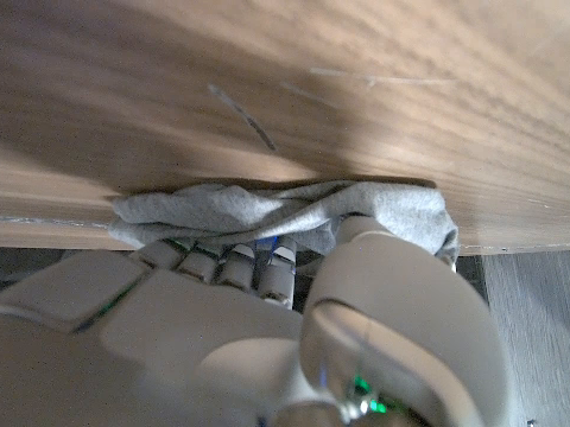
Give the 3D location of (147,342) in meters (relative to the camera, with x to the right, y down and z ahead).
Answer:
(-0.031, 0.027, 0.056)

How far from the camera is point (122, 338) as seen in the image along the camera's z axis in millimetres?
54

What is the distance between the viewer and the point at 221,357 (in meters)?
0.058

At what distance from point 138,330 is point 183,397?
0.018m

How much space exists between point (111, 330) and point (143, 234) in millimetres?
59

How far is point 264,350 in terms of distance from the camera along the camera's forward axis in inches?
2.35

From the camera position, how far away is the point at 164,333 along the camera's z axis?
0.192 feet

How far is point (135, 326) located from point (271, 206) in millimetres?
60

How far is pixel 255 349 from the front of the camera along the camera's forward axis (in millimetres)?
60

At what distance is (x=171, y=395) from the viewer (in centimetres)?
5.1

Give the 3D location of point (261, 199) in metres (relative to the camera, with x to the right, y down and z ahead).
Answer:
(-0.009, -0.005, 0.101)

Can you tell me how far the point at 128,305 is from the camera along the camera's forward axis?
6.0 cm

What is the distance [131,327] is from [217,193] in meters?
0.052

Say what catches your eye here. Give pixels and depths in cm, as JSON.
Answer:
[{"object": "shorts", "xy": [284, 214], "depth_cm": 10.6}]

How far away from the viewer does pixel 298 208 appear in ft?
0.346
